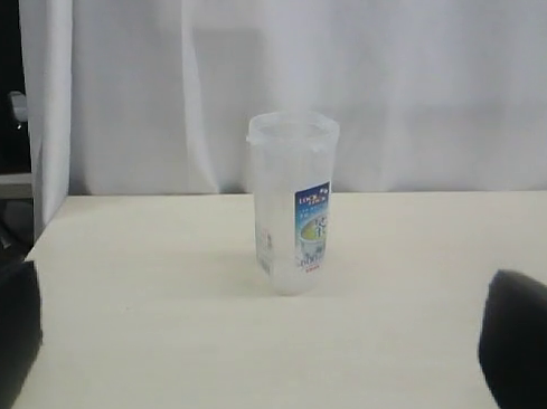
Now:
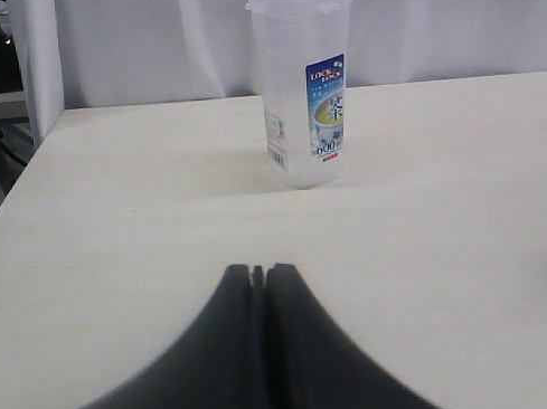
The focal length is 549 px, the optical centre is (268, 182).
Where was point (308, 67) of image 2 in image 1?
[297, 193]
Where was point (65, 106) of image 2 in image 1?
[68, 193]
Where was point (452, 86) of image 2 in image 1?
[427, 199]
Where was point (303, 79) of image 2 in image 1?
[292, 203]
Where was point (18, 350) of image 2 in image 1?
out of view
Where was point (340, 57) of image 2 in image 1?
[326, 185]
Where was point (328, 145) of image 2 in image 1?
[311, 258]
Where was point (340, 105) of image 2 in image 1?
[324, 224]
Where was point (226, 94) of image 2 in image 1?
[220, 190]
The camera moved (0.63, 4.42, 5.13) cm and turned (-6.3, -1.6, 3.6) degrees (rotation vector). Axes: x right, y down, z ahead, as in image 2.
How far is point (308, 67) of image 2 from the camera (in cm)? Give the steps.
Same point in image 1: (297, 193)
Lens distortion: small
Without the rotation = (297, 193) rotated by (6.3, 1.6, -3.6) degrees = (311, 130)
Shift in y = 130 − 67 = 63 px
Pixels from centre = 130 − 182 = -52 px
Depth = (focal length × move down − pixels from centre × move ahead) ÷ shift = (549 × 4.42 − (-52) × 5.13) ÷ 63 = (2426.58 − (-266.76)) ÷ 63 = 2693.34 ÷ 63 = 42.8 cm
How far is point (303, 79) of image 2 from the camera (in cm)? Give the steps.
Same point in image 1: (292, 203)
Lens distortion: small
Without the rotation = (292, 203) rotated by (6.3, 1.6, -3.6) degrees = (307, 141)
Shift in y = 141 − 79 = 62 px
Pixels from centre = 141 − 182 = -41 px
Depth = (focal length × move down − pixels from centre × move ahead) ÷ shift = (549 × 4.42 − (-41) × 5.13) ÷ 62 = (2426.58 − (-210.33)) ÷ 62 = 2636.91 ÷ 62 = 42.5 cm
